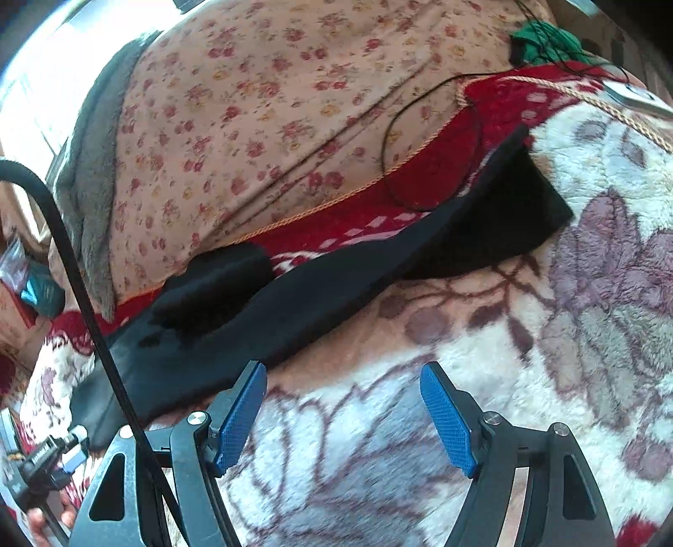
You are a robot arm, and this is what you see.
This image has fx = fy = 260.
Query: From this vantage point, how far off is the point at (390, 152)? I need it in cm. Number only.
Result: 29.4
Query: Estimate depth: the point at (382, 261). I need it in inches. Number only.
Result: 6.1
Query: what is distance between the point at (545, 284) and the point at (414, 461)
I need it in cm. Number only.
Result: 14.1
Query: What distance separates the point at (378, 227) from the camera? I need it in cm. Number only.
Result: 26.4
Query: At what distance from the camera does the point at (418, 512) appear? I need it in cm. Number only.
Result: 8.2
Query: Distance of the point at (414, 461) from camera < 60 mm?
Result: No
